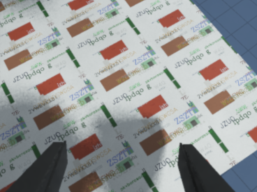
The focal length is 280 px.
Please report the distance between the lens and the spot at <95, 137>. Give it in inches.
approx. 7.2 inches
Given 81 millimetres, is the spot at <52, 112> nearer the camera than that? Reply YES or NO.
NO
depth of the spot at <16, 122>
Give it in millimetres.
approx. 186 millimetres
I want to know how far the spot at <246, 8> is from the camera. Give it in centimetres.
approx. 21.6 centimetres
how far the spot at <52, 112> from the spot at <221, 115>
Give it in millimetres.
approx. 112 millimetres
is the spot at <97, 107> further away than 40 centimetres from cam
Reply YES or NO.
NO
